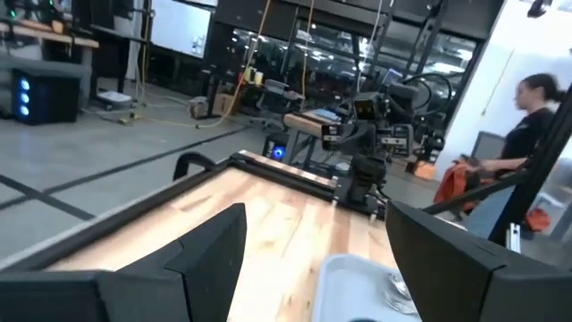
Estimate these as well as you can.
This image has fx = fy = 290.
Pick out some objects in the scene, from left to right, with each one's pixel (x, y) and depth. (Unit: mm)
black computer tower: [37, 98], 3042 mm
wooden workbench: [45, 33], 3063 mm
whiteboard: [179, 27], 4682 mm
cardboard box: [222, 102], 5334 mm
black computer tower: [274, 147], 3242 mm
wooden workbench: [290, 233], 610 mm
gray plastic tray: [349, 287], 488 mm

